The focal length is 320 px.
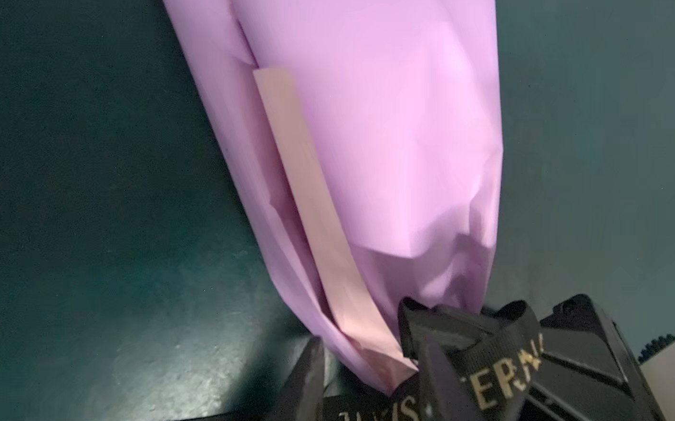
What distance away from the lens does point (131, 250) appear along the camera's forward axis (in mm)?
156

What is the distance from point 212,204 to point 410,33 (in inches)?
4.70

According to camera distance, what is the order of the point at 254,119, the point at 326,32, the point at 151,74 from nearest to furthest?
1. the point at 326,32
2. the point at 254,119
3. the point at 151,74

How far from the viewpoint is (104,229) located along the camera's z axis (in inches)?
6.00

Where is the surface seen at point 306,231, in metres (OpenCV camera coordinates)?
(-0.013, 0.008, 0.140)

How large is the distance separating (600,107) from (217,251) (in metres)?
0.374

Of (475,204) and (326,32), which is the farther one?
(475,204)

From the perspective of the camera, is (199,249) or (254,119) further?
(199,249)

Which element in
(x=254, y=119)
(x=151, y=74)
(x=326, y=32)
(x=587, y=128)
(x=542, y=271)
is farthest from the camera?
(x=587, y=128)

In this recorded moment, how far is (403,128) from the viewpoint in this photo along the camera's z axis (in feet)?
0.409

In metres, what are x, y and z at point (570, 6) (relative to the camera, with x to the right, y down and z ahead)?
(0.228, -0.187, 0.276)

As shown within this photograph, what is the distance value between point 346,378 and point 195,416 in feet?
0.253

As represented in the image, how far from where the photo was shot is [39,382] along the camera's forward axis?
0.148 m

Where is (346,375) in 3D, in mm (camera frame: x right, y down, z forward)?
(6, 89, 196)

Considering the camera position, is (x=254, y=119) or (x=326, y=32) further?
(x=254, y=119)

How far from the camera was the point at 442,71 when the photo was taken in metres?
0.124

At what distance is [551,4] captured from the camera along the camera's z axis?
26.5cm

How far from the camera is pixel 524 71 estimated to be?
9.95 inches

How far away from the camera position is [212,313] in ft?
0.556

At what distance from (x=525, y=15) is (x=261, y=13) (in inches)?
10.08

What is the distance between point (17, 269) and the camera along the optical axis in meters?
0.143

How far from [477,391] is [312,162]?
9.7 cm

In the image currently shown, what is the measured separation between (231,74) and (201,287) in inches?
3.78
